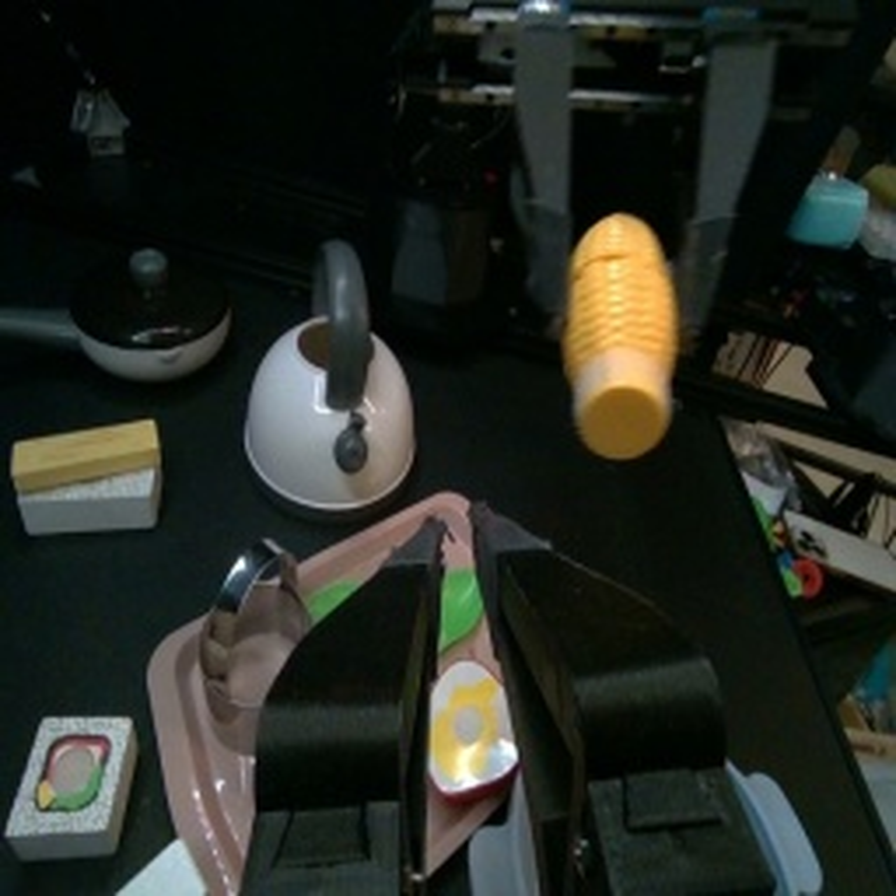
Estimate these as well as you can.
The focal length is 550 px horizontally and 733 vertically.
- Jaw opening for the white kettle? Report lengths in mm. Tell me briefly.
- The white kettle: about 99 mm.
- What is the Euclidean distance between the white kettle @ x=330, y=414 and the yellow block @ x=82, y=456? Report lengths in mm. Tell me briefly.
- roughly 148 mm
